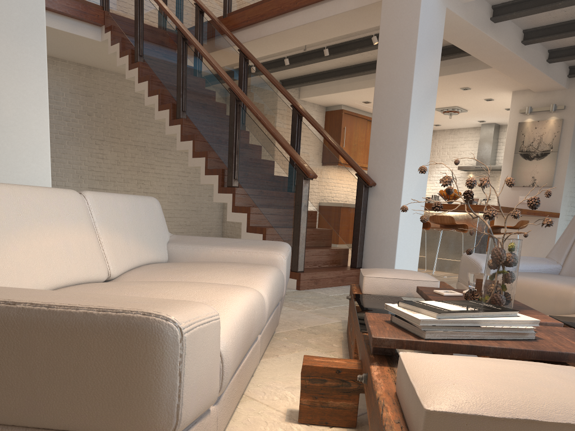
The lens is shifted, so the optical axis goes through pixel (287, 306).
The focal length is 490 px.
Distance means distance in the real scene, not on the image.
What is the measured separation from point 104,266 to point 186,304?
108 centimetres

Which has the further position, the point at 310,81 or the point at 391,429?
the point at 310,81

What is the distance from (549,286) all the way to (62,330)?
2.46 m

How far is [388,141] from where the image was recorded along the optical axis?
484 centimetres

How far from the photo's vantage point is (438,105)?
918cm

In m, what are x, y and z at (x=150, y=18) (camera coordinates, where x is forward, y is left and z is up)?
(5.94, 1.66, 3.50)

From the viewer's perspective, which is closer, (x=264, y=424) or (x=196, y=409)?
(x=196, y=409)

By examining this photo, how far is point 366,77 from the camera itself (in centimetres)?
824

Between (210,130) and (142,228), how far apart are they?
125 inches

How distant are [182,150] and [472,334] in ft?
16.5

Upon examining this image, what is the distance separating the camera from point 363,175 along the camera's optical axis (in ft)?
16.3

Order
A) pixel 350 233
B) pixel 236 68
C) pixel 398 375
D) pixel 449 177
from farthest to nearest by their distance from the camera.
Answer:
pixel 236 68
pixel 350 233
pixel 449 177
pixel 398 375

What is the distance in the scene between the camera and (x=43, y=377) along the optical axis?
932mm

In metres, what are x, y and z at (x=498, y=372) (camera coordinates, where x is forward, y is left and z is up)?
(0.98, -0.42, -0.13)

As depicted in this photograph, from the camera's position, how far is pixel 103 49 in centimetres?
715

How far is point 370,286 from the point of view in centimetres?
261

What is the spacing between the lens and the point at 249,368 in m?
1.86

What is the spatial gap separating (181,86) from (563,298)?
4.73m

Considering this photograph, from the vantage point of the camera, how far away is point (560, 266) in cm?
318

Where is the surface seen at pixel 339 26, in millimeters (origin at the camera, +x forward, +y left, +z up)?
(5732, -608, 3281)

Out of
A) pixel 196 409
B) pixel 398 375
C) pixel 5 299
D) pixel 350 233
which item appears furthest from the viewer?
pixel 350 233

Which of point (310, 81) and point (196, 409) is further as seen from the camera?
point (310, 81)

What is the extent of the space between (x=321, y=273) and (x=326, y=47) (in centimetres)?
410
